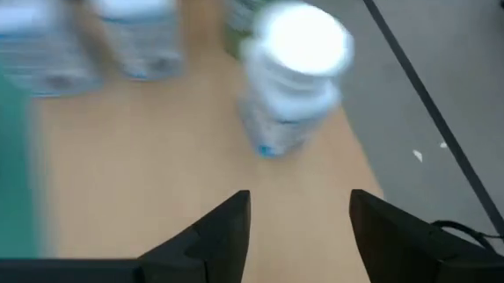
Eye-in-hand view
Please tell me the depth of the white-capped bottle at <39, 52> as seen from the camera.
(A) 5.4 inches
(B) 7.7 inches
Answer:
(A)
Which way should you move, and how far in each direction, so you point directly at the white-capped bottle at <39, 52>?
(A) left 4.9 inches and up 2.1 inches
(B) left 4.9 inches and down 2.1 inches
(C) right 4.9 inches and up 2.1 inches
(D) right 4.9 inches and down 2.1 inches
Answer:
(A)
